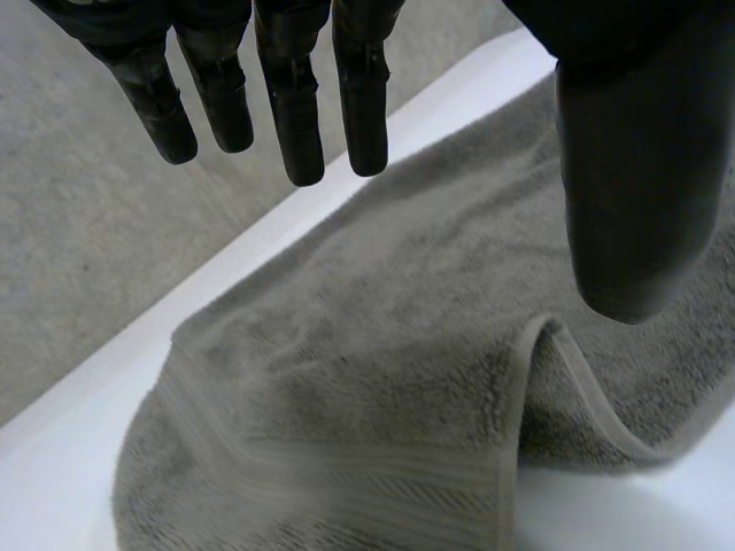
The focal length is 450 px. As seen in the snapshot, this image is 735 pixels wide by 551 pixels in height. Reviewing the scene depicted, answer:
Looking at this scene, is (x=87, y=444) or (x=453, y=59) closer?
(x=87, y=444)

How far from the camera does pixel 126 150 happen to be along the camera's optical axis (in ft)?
2.07

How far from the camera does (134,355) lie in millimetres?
554

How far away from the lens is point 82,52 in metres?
0.59

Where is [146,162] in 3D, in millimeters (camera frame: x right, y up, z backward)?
(-321, 169, -647)

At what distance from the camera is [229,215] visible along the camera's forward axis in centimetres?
72.1

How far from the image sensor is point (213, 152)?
0.69 m

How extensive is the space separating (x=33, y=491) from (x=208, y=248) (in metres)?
0.39

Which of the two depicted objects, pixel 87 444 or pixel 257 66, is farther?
pixel 257 66

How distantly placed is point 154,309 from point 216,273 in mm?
114

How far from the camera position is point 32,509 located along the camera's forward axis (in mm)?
382

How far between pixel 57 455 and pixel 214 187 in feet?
1.37

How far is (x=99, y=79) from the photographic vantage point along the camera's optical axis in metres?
0.60

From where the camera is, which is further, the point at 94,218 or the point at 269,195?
the point at 269,195

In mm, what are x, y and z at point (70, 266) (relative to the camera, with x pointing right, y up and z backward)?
(-410, 17, -615)

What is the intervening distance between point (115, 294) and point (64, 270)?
70mm

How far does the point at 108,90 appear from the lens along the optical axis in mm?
609
